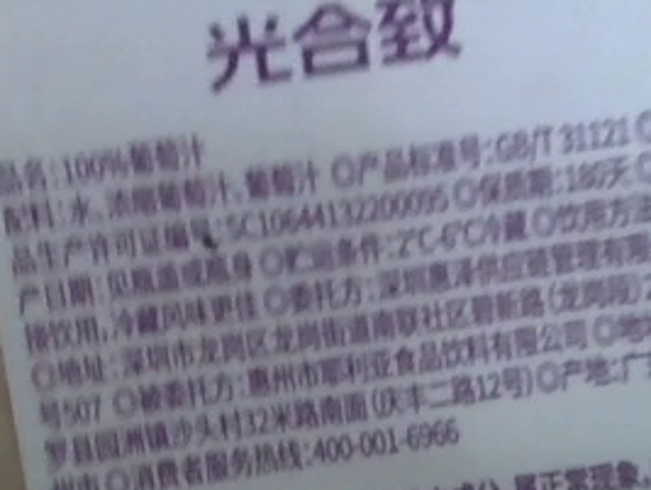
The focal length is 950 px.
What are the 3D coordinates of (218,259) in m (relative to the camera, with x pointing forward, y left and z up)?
(0.072, 0.008, -0.001)

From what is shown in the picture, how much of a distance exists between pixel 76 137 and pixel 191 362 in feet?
0.062

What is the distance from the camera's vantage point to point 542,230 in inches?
2.84

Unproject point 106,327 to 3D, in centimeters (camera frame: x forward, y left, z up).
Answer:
(7.2, 1.7, -0.6)

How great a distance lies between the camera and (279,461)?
0.240ft

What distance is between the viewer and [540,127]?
0.233 ft

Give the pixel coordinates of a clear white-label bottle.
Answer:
[332,293]

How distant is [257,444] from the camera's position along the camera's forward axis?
0.240 feet

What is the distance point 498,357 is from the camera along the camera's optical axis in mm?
73

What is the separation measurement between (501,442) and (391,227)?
0.018m

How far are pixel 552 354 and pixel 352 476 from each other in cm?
1.8

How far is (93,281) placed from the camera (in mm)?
71

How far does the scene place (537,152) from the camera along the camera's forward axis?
0.233ft

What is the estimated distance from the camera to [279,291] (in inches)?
2.84
